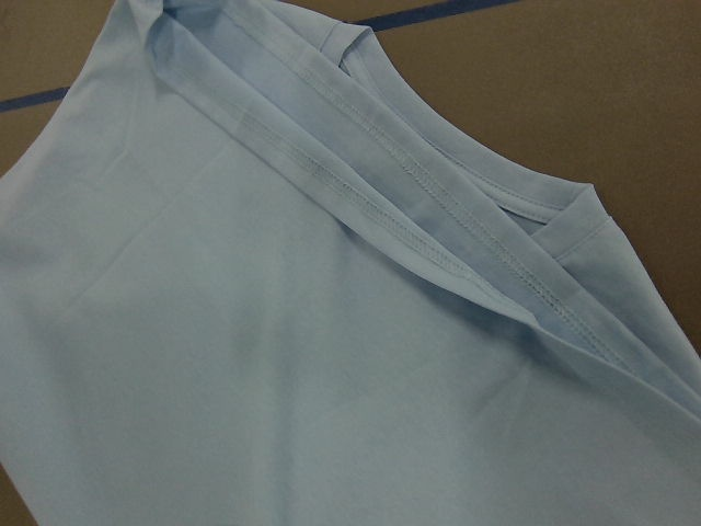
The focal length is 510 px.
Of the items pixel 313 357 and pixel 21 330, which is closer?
pixel 313 357

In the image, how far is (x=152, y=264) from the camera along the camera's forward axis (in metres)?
0.324

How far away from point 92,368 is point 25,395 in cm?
5.7

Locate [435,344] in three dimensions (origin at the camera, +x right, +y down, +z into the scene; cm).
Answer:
(4.5, 4.5, 27.1)

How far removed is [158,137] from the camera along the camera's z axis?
344mm

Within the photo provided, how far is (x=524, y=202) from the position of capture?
0.861ft

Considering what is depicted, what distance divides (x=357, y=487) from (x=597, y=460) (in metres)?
0.120

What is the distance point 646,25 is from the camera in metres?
0.259

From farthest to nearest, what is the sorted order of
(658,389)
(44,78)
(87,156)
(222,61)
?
(44,78) → (87,156) → (222,61) → (658,389)

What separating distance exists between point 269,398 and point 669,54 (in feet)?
0.915

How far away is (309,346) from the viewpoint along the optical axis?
290 mm

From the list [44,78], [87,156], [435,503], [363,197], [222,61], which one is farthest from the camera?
[44,78]

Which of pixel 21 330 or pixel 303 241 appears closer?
pixel 303 241

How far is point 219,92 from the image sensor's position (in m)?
0.329

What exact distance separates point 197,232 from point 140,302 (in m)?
0.058

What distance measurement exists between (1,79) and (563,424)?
472 millimetres

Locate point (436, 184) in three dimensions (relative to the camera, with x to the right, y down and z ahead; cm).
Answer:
(4.6, -4.2, 27.6)

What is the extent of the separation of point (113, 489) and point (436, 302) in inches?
9.03

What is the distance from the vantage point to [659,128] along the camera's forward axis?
9.78 inches

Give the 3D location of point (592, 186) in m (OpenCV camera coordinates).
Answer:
(0.120, -0.037, 0.253)

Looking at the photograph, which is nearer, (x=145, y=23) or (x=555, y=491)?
(x=555, y=491)

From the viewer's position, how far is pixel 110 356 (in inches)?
12.84

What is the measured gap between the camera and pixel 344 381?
11.15 inches
